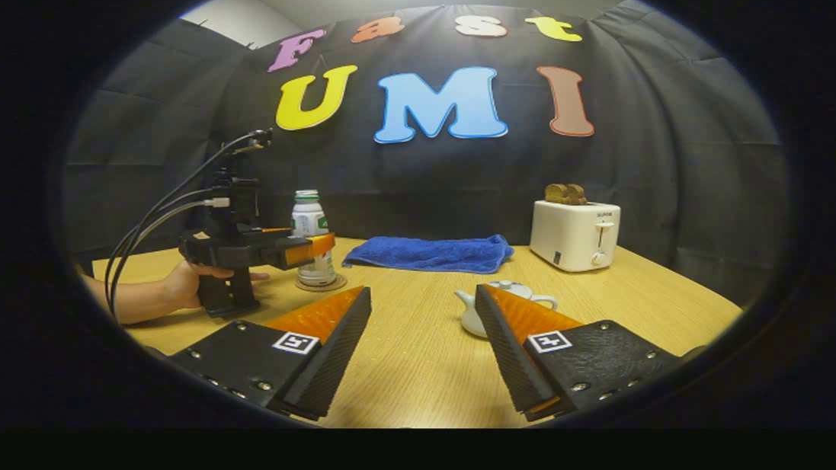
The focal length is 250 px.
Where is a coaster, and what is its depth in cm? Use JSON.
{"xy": [337, 284], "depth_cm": 39.9}
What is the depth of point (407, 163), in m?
0.646
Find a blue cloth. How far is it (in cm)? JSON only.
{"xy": [446, 255], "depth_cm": 49.4}
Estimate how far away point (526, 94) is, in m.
0.531
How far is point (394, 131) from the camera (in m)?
0.640
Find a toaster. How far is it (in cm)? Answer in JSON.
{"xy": [575, 228], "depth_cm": 36.4}
